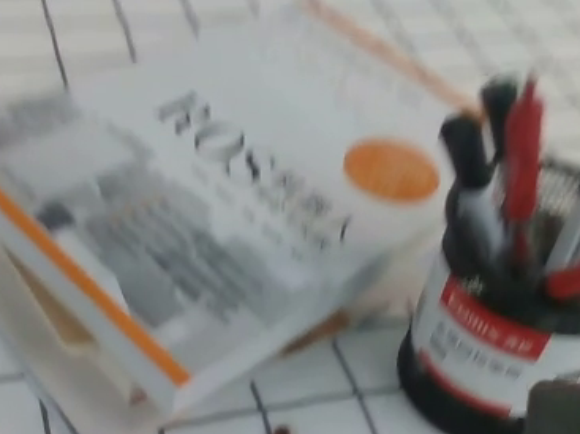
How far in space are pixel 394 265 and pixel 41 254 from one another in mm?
166

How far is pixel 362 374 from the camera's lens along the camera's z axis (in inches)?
17.56

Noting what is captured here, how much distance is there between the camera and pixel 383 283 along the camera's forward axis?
0.490 m

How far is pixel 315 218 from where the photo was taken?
467mm

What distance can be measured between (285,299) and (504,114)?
121mm

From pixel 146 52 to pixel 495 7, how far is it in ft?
0.866

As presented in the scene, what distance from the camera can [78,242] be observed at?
426 mm

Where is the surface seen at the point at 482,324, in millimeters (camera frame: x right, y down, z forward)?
(77, 43, 387)

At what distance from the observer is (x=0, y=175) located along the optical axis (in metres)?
0.450

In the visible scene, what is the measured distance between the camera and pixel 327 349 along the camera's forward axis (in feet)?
1.498

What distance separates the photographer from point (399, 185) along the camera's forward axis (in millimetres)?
495

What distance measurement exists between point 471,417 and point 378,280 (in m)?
0.079

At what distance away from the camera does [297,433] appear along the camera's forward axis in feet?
1.388

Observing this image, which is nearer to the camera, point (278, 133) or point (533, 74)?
point (278, 133)

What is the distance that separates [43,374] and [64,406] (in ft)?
0.058

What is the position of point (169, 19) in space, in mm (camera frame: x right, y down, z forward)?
(-80, -132, 642)

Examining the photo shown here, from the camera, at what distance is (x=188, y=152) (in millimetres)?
488

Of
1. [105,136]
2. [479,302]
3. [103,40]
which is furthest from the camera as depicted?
[103,40]

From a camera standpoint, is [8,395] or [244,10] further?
[244,10]

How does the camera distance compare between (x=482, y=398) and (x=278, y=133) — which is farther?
(x=278, y=133)

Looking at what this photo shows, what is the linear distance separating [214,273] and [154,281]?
0.027 metres

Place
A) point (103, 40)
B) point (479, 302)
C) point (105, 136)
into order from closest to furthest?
point (479, 302) < point (105, 136) < point (103, 40)

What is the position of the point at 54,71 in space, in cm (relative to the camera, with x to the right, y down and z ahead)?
(-14.2, -8.8, 57.7)
